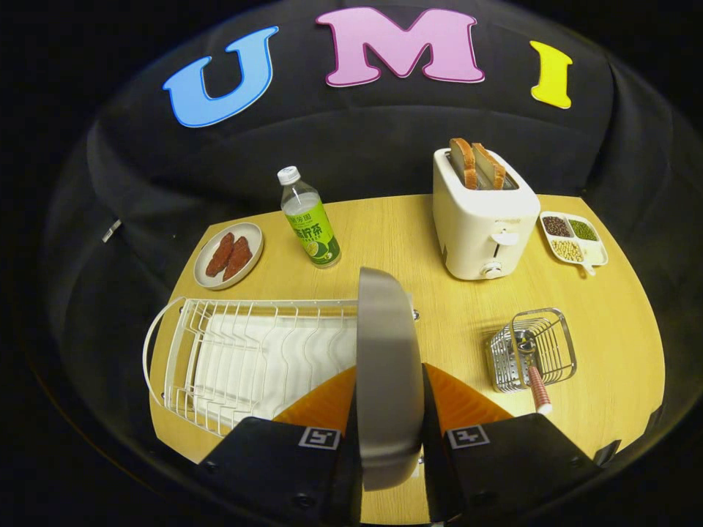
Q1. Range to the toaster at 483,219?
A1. 0.248 m.

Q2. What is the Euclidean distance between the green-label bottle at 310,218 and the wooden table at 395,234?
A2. 0.191 m.

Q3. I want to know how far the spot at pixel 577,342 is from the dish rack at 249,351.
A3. 0.536 m.

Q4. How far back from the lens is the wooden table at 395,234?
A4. 0.466 m.

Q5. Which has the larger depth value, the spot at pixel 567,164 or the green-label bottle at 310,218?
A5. The spot at pixel 567,164.

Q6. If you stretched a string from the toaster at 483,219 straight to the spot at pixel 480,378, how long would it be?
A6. 0.240 m.

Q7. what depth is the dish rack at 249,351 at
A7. 0.350 m.

